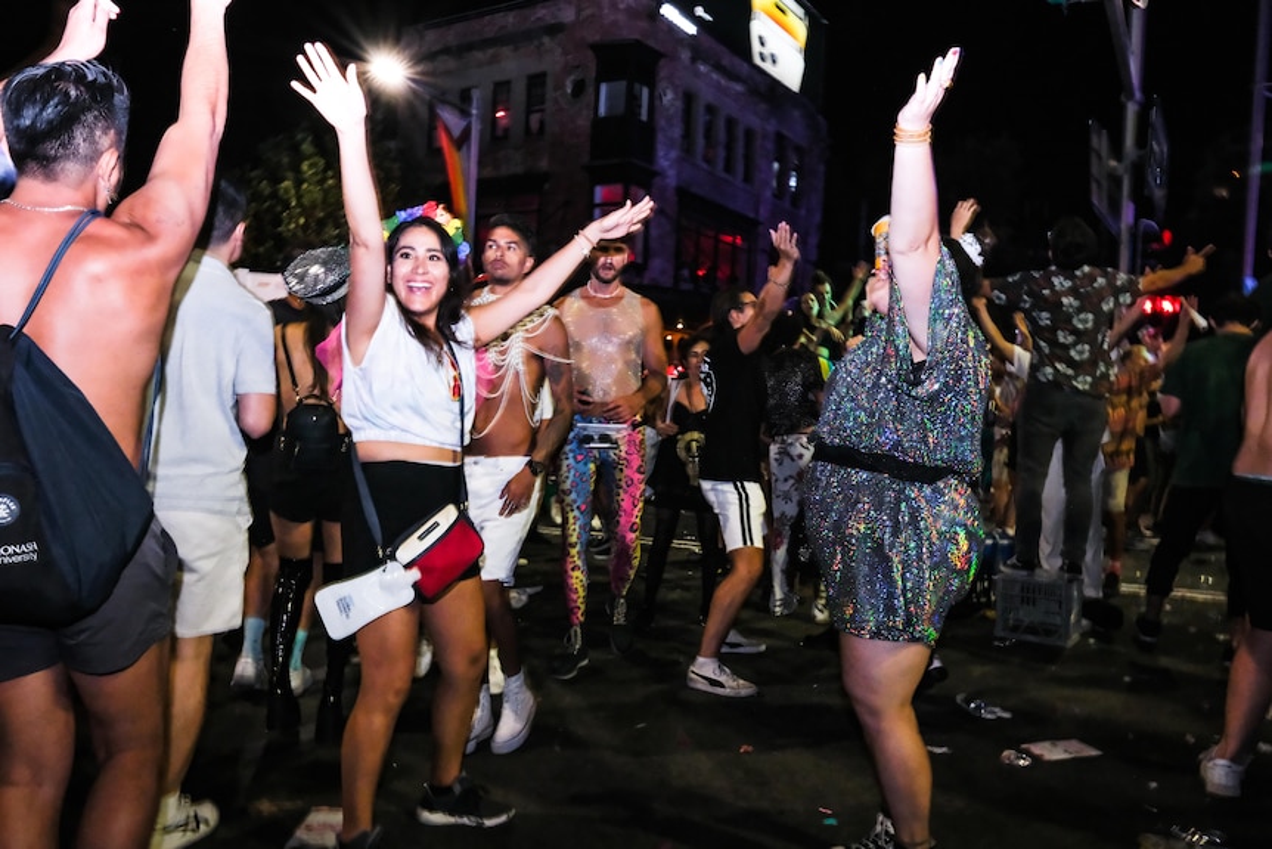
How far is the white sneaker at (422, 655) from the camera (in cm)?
558.2
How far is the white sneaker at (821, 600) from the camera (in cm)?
697.3
